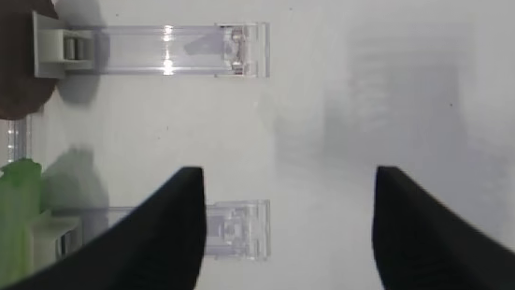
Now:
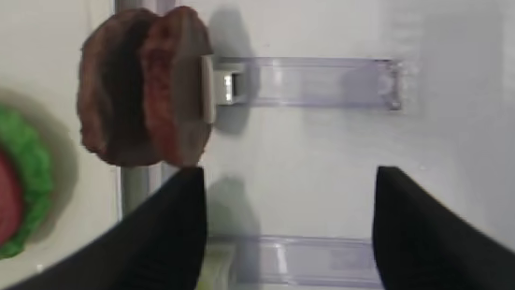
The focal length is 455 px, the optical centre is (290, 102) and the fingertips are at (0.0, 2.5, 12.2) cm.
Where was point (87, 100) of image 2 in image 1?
out of view
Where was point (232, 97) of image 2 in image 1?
[68, 57]
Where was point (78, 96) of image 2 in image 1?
out of view
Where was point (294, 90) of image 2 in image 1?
[143, 57]
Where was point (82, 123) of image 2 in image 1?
out of view
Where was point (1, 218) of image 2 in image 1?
out of view
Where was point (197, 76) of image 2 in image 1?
[29, 33]
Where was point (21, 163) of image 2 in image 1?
out of view
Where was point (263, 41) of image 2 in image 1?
[112, 11]
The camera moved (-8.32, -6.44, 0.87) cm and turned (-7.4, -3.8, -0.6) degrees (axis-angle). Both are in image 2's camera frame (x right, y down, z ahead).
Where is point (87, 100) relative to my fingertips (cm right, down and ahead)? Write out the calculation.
Match in image 1: out of view, so can't triangulate
Estimated depth ≈ 22.4 cm
Right of the camera = (x - centre x) · depth / focal length = (87 - 290) · 22.4 / 455 = -10.0 cm
Down from the camera = (y - centre y) · depth / focal length = (100 - 102) · 22.4 / 455 = -0.1 cm
From the fingertips = (right, down, depth) - fingertips = (-10.0, -0.1, 22.4) - (0.0, 2.5, 12.2) = (-10.0, -2.6, 10.2) cm
Would the fingertips close on that exact spot? no
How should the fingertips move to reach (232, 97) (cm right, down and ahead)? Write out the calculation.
Match in image 1: (68, 57)
Lens distortion: small
With the camera's turn undone = (68, 57) rotated by (7.4, 3.8, 0.6) degrees = (101, -3)
Disparity in x = 101 - 232 = -131 px
Pixels from centre = 101 - 290 = -189 px
Depth = (focal length · move right - pixels from centre · move ahead) / disparity = (455 · (-8.32) - (-189) · 0.87) / (-131) = (-3785.6 - (-164.43)) / (-131) = -3621.17 / (-131) = 27.6 cm
Right of the camera = (x - centre x) · depth / focal length = (232 - 290) · 27.6 / 455 = -3.5 cm
Down from the camera = (y - centre y) · depth / focal length = (97 - 102) · 27.6 / 455 = -0.3 cm
From the fingertips = (right, down, depth) - fingertips = (-3.5, -0.3, 27.6) - (0.0, 2.5, 12.2) = (-3.5, -2.8, 15.4) cm
Would the fingertips close on that exact spot? no
